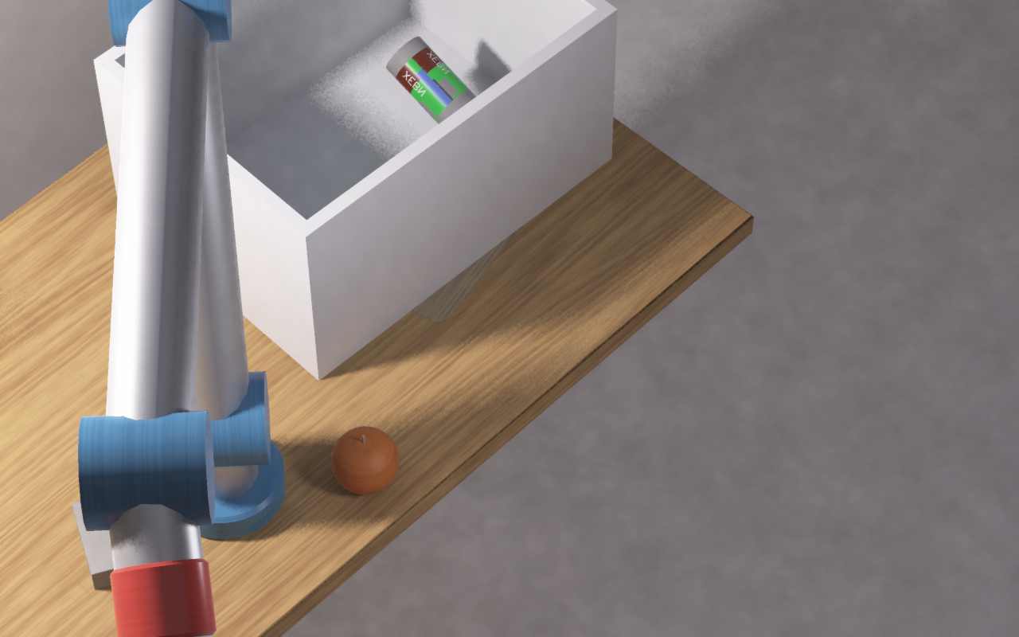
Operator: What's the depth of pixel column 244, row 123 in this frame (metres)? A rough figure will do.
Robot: 3.0 m
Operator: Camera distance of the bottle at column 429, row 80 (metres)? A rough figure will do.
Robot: 2.9 m
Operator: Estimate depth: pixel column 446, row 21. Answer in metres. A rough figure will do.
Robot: 3.1 m
